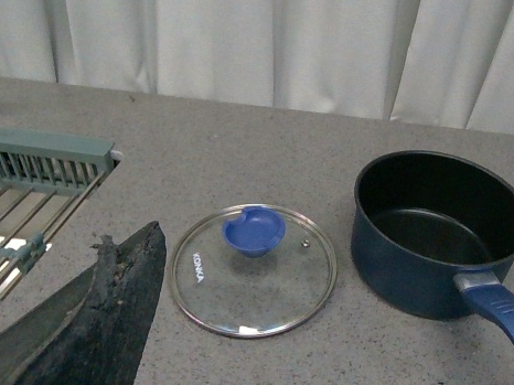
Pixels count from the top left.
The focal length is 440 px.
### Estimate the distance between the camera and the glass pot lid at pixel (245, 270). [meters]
approximately 0.446 m

